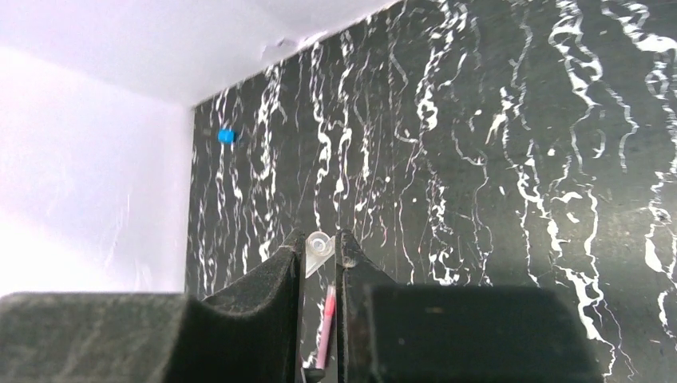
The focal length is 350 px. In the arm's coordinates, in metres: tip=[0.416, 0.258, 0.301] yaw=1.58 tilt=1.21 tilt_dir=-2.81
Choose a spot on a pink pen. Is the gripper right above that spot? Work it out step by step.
Pink pen: at (327, 322)
Going straight down, the gripper lands at: (503, 255)
Error right in the picture ≈ -0.237 m
Error up in the picture ≈ -0.084 m
Picture right, in the arm's axes = (cos(yaw), sin(yaw)) = (cos(1.58), sin(1.58)) = (-0.009, 1.000)
Picture up, in the arm's axes = (-sin(yaw), cos(yaw)) = (-1.000, -0.009)
Move = error right × picture right + error up × picture up = -0.237 × (-0.009, 1.000) + (-0.084) × (-1.000, -0.009) = (0.086, -0.236) m
Target = tip + move = (0.416, 0.258) + (0.086, -0.236) = (0.502, 0.022) m
Distance to move = √(0.086² + (-0.236)²) = 0.251 m
Lined up (within 0.02 m)? 0.251 ≥ 0.02, so no
